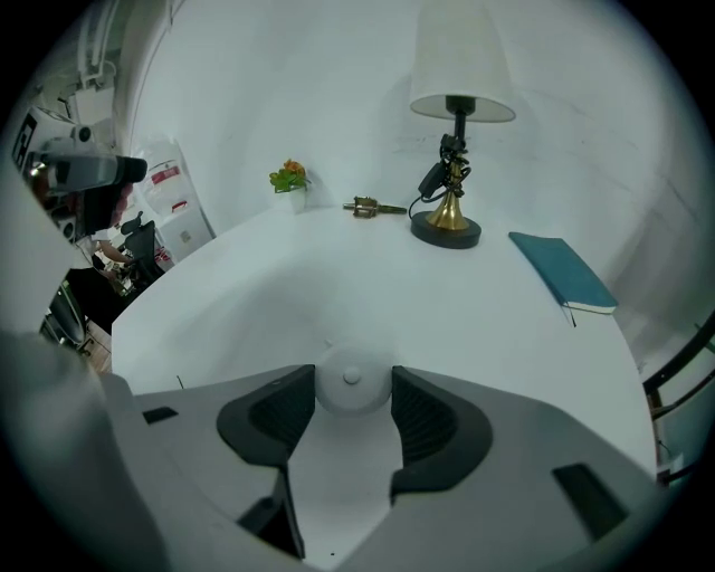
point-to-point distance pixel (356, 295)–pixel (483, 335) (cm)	14
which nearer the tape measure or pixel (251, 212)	tape measure
